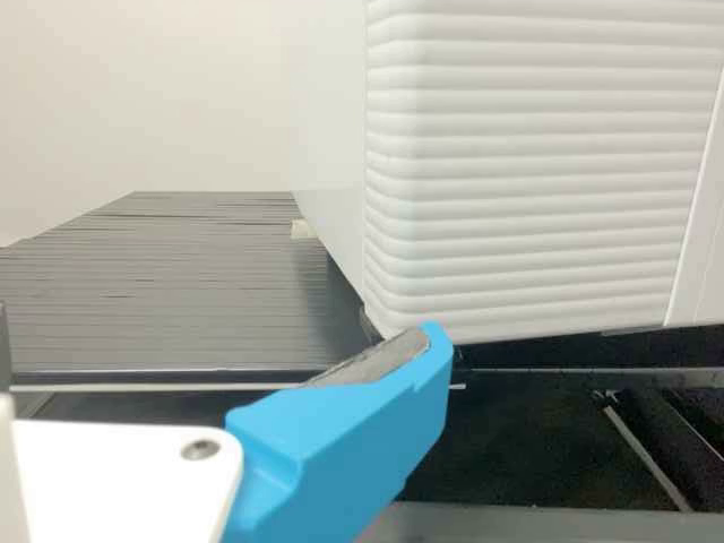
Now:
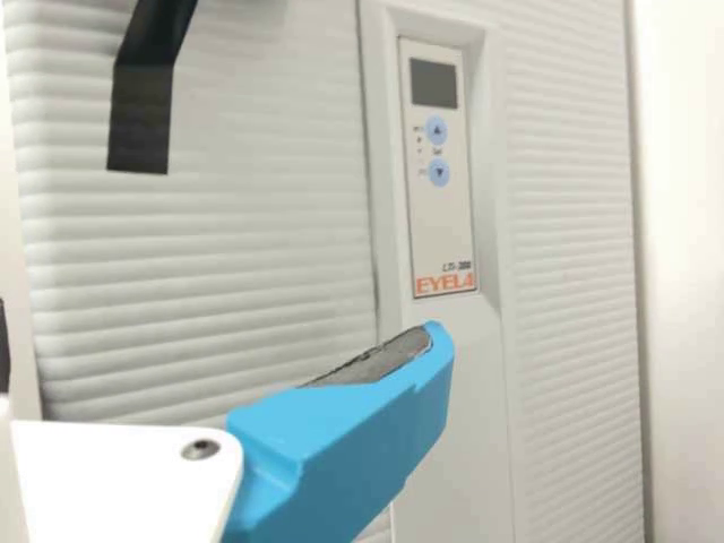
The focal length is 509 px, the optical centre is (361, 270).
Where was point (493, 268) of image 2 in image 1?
out of view
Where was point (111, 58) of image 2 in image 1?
out of view
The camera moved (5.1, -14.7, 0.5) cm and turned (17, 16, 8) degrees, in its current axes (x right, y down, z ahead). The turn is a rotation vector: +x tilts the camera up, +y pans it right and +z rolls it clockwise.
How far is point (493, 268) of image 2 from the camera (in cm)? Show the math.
In image 1: out of view, so can't triangulate
Estimated depth ≈ 20.6 cm
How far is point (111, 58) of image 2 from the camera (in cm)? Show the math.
In image 1: out of view, so can't triangulate
Estimated depth ≈ 13.7 cm
